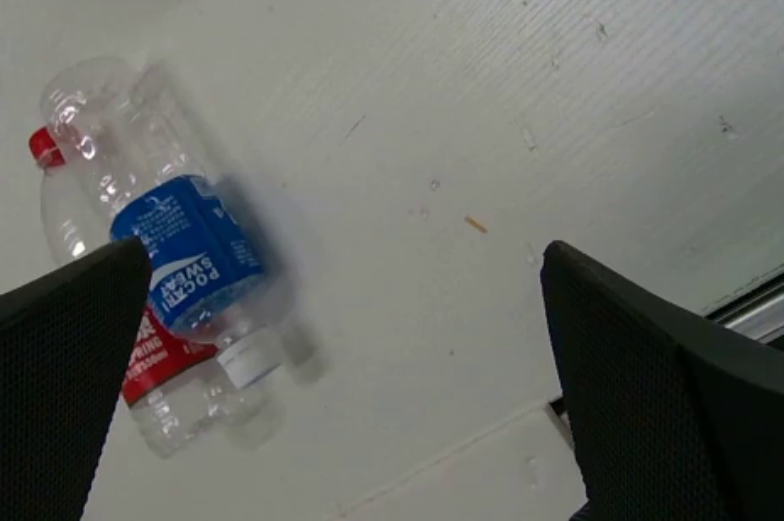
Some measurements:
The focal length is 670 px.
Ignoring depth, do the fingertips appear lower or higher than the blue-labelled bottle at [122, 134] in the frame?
Lower.
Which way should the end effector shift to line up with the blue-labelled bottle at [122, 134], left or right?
left
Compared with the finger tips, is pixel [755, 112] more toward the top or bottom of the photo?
Top.
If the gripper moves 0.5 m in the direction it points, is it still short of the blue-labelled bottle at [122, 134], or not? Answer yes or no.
No.
